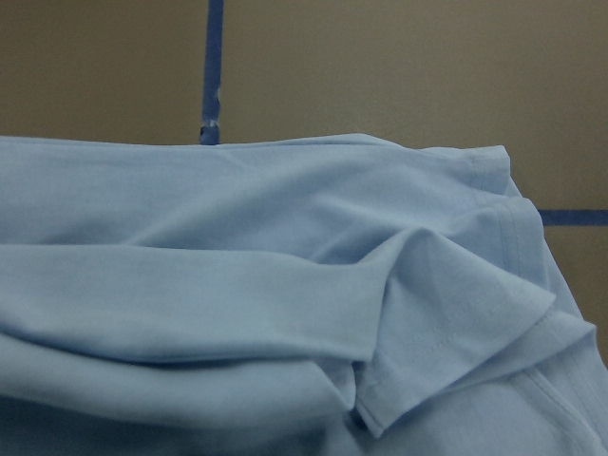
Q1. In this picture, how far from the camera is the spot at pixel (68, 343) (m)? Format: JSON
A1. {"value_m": 0.164}

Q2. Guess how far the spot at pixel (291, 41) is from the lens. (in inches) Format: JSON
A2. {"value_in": 11.4}

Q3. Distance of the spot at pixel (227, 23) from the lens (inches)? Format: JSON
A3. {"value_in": 11.4}

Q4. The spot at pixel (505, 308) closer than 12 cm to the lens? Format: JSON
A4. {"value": false}

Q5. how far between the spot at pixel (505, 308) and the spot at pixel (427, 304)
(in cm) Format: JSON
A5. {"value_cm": 3.4}

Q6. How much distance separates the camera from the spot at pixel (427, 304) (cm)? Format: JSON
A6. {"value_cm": 19.4}

